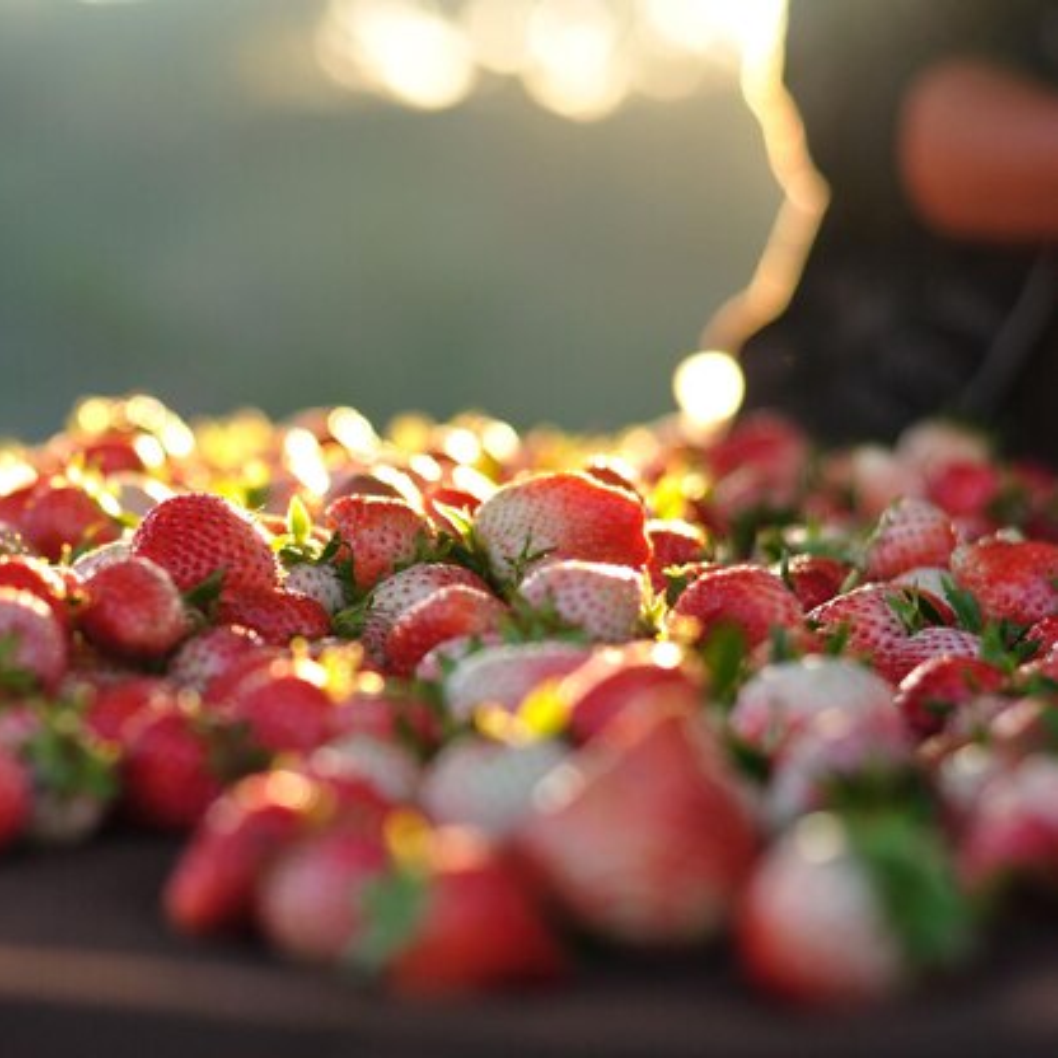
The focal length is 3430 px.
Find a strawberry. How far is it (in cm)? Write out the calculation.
Location: (644, 832)
Endpoints: (624, 715), (662, 944)
Span in pixels = √((662 - 624)² + (944 - 715)²) = 232 px
Actual span ≈ 3.9 cm
Distance from the camera = focal length × actual span / span in pixels = 3430 × 3.9 / 232 = 57.7 cm
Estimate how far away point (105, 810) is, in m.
0.66
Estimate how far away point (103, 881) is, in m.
0.63
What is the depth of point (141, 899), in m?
0.62
